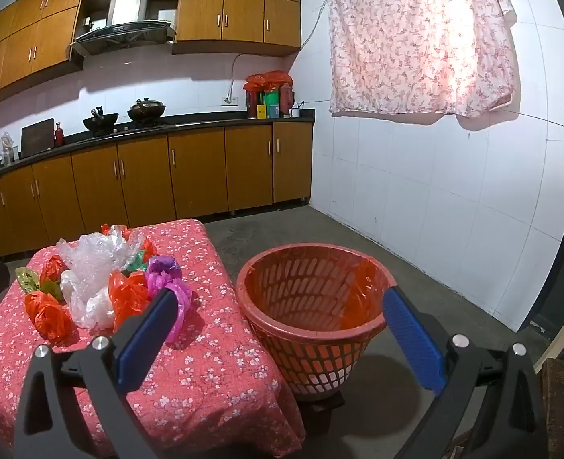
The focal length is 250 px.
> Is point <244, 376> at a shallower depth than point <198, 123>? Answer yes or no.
Yes
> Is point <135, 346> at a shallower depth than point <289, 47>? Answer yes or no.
Yes
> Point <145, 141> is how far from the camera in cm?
142
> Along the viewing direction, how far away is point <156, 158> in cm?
151
